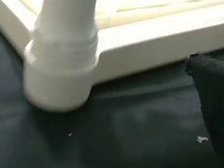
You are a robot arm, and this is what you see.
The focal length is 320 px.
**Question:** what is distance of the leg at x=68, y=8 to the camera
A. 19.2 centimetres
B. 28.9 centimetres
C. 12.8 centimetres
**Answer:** A.

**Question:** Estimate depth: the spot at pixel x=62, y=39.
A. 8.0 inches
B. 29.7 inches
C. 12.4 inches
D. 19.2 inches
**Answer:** A.

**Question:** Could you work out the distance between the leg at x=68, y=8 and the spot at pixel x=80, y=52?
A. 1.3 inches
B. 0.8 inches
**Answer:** A.

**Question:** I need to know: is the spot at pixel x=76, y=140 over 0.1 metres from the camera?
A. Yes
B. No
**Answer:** A.

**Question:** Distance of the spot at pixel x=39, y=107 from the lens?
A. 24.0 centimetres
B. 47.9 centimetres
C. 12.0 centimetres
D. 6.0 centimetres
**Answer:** A.

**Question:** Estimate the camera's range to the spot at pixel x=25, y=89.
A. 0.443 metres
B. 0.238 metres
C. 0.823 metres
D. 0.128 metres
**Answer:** B.

